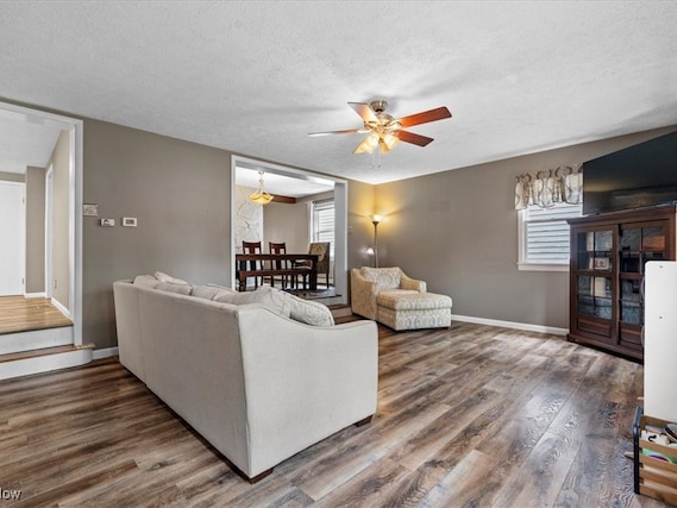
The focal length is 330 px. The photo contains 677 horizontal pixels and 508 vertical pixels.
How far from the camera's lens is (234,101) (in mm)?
2984

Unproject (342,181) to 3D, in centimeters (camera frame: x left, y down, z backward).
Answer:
(-6, -128, -580)

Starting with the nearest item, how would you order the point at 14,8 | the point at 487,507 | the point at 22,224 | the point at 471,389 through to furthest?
the point at 487,507 < the point at 14,8 < the point at 471,389 < the point at 22,224

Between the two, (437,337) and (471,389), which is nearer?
(471,389)

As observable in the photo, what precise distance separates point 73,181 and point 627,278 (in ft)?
18.7

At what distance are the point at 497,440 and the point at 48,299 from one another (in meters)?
6.60

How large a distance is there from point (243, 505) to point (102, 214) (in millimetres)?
3224

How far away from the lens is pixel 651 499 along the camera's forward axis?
4.65ft

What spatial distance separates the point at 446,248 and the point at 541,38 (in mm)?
3529

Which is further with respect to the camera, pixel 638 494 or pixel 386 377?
pixel 386 377

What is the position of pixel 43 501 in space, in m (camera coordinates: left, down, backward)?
(1.23, 1.03, -1.36)

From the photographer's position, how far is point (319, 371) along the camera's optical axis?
1.72m

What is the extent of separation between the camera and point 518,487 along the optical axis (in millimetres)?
1491

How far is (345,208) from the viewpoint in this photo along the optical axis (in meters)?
5.89

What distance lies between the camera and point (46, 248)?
539 cm

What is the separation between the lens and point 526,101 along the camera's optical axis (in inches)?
118

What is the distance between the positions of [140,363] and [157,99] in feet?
7.46

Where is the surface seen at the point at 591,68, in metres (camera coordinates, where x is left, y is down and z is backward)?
(-1.88, -1.38, -2.46)

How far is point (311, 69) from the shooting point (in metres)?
2.47

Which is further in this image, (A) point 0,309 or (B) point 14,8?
(A) point 0,309

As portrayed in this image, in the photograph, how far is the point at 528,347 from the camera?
3723mm

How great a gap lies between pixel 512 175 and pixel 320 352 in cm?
420

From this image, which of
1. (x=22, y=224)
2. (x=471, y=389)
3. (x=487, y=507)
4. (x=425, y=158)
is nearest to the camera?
(x=487, y=507)
